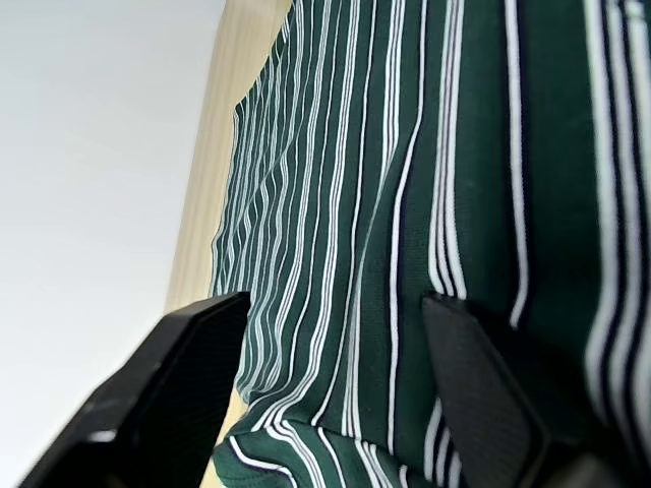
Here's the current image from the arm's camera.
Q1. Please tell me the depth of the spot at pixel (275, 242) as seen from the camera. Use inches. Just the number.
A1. 9.6

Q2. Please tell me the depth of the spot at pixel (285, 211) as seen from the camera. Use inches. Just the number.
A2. 9.1

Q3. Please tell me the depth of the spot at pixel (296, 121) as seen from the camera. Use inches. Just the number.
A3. 9.3

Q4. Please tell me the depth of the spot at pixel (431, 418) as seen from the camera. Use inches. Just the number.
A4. 4.0

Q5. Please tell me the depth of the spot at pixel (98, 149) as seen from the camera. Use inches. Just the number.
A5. 23.7

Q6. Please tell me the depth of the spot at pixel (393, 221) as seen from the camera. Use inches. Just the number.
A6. 4.6

